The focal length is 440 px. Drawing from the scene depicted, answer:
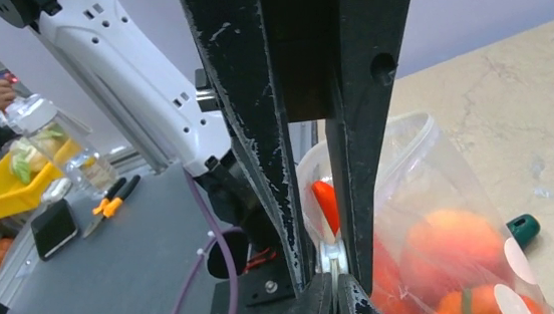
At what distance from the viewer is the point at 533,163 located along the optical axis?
1.467ft

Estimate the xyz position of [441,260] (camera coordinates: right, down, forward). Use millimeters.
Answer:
(87, 55, 221)

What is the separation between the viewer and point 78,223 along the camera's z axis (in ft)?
2.697

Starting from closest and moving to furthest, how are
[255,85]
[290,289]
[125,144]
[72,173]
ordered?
1. [255,85]
2. [290,289]
3. [72,173]
4. [125,144]

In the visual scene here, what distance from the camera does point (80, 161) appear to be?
0.836m

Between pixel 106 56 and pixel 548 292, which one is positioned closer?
pixel 548 292

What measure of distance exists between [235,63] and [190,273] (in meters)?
0.499

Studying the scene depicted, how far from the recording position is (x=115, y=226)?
2.492 feet

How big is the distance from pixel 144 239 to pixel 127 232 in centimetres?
4.9

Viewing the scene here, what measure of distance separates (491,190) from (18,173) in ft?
3.803

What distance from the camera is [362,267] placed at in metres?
0.142

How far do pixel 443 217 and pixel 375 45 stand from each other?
0.470 feet

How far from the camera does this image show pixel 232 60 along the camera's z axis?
12.1 centimetres

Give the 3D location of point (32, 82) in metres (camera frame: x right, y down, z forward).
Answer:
(-0.435, -0.133, 0.858)

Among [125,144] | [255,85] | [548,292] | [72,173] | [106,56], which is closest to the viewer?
[255,85]

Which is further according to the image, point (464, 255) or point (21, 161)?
point (21, 161)

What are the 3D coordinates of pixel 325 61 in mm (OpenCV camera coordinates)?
(15, -29, 134)

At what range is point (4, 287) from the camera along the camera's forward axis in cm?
77.5

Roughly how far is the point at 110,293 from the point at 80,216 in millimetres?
256

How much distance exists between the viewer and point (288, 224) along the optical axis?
0.139 meters

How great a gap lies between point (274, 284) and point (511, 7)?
1.791 ft

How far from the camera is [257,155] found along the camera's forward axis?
0.132 m

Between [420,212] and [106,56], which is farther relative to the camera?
[106,56]
